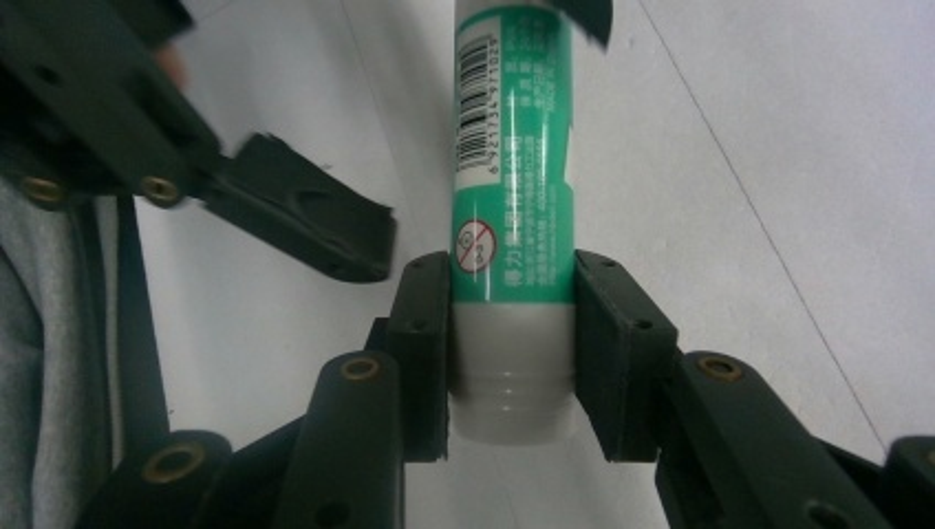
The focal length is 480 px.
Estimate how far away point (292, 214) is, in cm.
10.2
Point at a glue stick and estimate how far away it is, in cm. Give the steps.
Position in the image: (514, 214)
Endpoints: (453, 222), (572, 222)
Apparent size = 572 − 453 = 119 px
Real size ≈ 1.9 cm
Depth = focal length × real size / apparent size = 480 × 1.9 / 119 = 7.7 cm
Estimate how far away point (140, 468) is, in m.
0.053
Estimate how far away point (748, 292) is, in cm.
12.7
